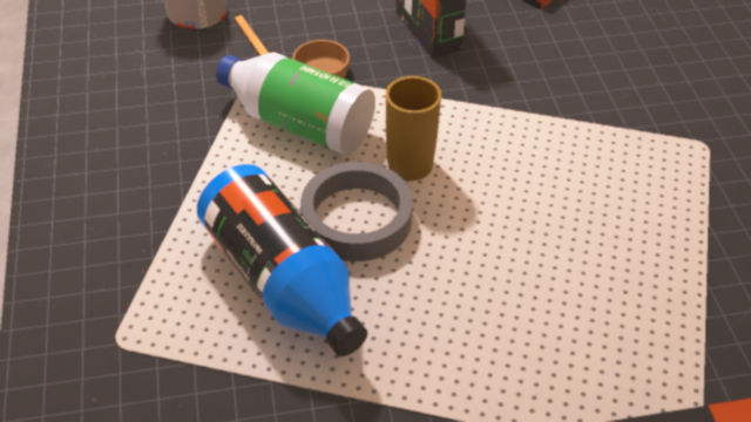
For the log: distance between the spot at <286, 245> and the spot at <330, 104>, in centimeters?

18.0 cm

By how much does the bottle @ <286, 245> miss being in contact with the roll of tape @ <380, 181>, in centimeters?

0.8 cm

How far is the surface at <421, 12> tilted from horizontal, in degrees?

90°

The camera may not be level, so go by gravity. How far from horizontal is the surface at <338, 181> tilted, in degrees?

89°

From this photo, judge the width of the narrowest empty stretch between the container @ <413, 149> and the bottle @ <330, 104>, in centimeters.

2.9 cm

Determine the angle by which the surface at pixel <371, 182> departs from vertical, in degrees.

0°

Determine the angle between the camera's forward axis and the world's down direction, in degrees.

43°

